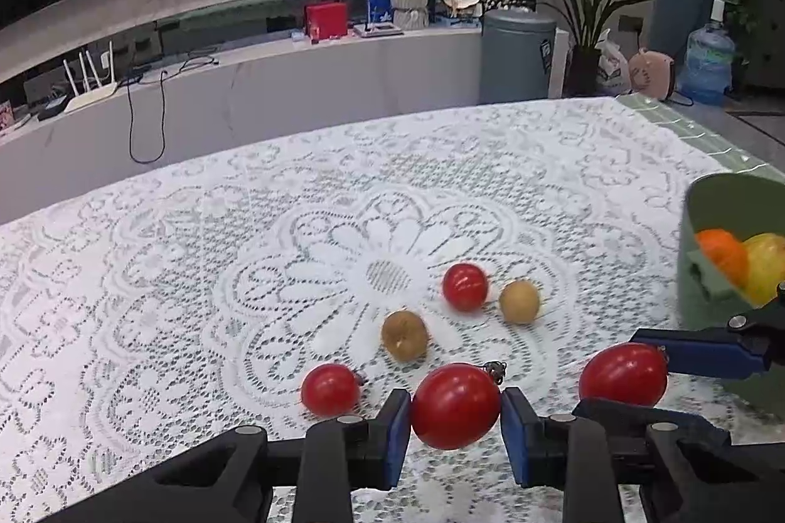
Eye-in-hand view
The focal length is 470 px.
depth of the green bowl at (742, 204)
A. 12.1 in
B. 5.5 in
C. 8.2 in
A

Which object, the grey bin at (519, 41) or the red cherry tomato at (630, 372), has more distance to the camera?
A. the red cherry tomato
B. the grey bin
B

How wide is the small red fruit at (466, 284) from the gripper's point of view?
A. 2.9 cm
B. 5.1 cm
A

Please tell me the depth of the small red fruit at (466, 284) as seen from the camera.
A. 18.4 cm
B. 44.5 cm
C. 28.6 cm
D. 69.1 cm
C

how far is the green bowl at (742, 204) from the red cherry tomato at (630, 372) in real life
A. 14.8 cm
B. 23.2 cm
B

